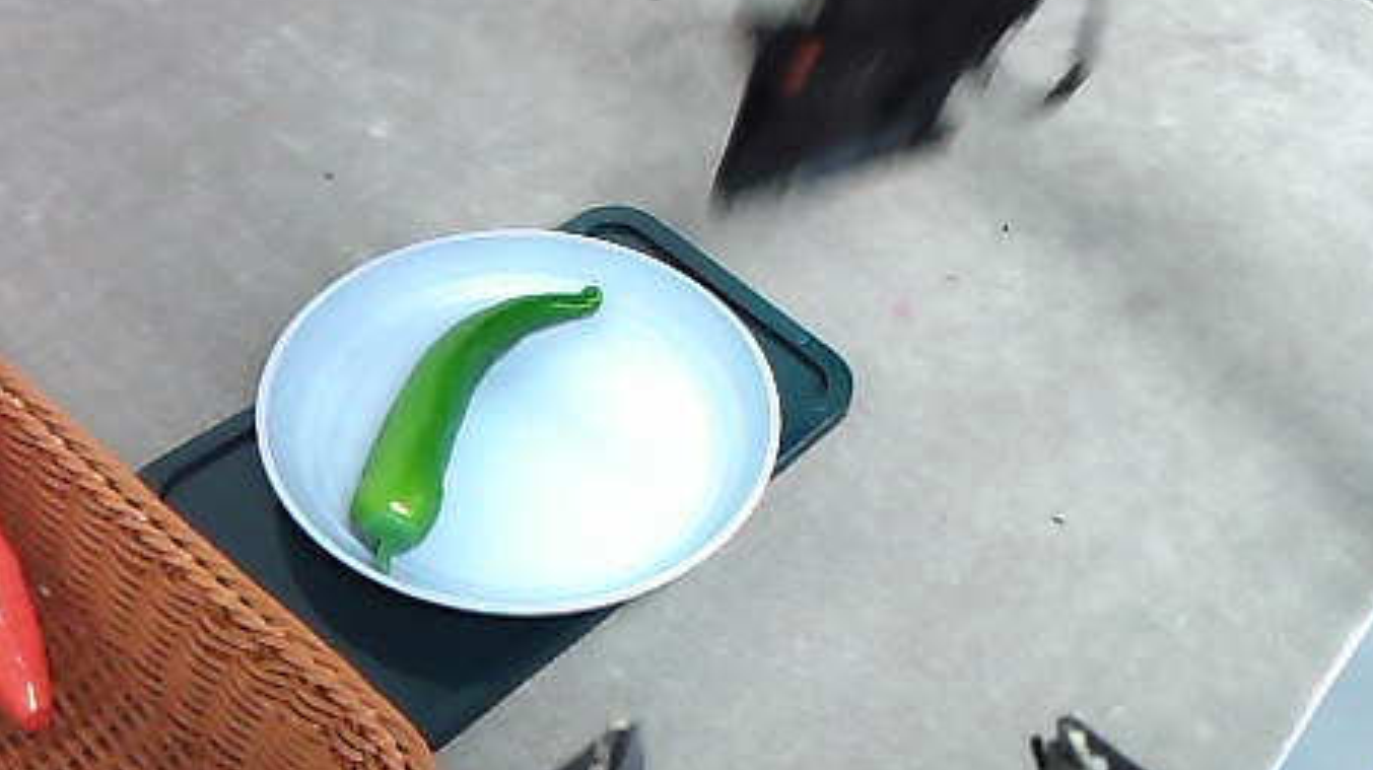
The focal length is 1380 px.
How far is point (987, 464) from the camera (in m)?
0.62
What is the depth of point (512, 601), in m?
0.53
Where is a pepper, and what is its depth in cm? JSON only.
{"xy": [403, 485], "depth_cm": 52.4}
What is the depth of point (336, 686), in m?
0.42
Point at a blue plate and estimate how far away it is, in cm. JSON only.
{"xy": [619, 439], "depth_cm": 58.3}
